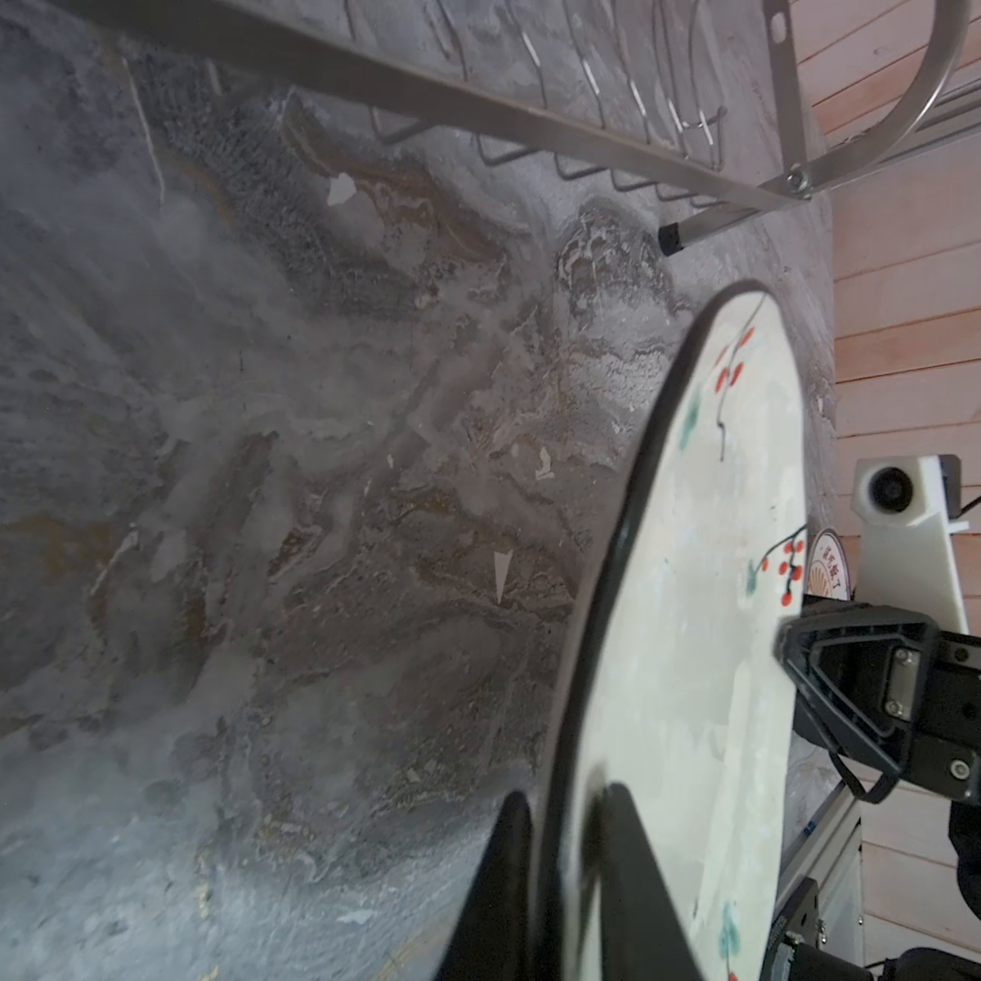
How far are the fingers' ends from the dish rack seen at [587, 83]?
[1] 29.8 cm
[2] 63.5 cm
[1]
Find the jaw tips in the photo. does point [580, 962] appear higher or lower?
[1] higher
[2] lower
[2]
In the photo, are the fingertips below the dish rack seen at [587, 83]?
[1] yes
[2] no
[1]
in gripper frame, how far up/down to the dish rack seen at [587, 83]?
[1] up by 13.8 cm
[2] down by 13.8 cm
[1]
